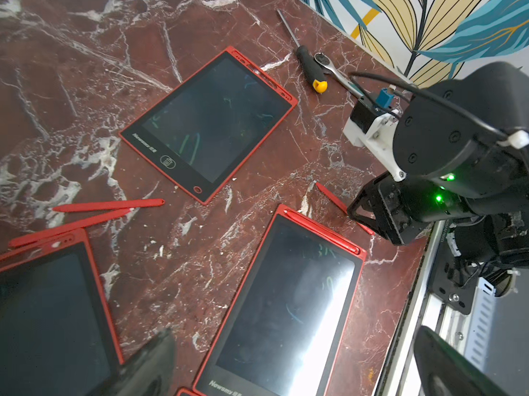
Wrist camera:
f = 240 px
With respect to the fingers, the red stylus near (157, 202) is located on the left.
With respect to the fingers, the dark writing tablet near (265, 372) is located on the left.
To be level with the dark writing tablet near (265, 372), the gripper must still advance 10 cm.
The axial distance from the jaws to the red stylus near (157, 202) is 21 cm.
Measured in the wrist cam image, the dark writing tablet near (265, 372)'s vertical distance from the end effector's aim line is 20 cm down.
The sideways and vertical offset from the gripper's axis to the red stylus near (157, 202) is 17 cm left and 5 cm down.
